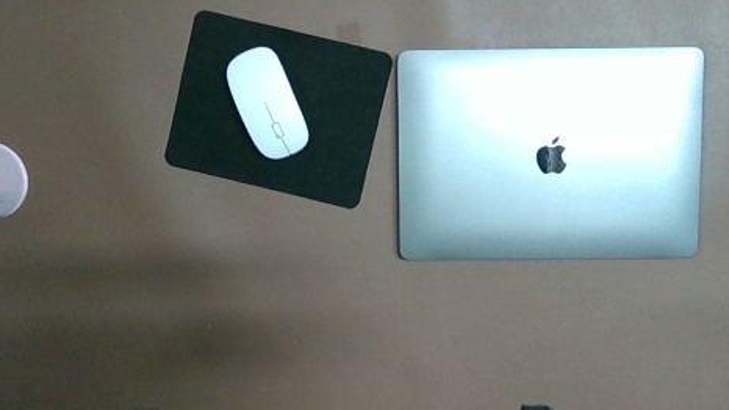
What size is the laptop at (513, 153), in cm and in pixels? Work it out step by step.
Actual size ≈ 30.0 cm
Opposite edges: (399, 155), (700, 152)
Size in pixels = √((700 - 399)² + (155 - 152)²) = 301 px
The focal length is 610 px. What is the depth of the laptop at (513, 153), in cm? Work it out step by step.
Depth = focal length · actual size / size in pixels = 610 · 30.0 / 301 = 60.8 cm
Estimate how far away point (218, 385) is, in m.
0.645
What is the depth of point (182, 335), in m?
0.642
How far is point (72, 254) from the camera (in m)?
0.638
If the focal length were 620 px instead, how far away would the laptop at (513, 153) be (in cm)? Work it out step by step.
Depth = focal length · actual size / size in pixels = 620 · 30.0 / 301 = 61.8 cm
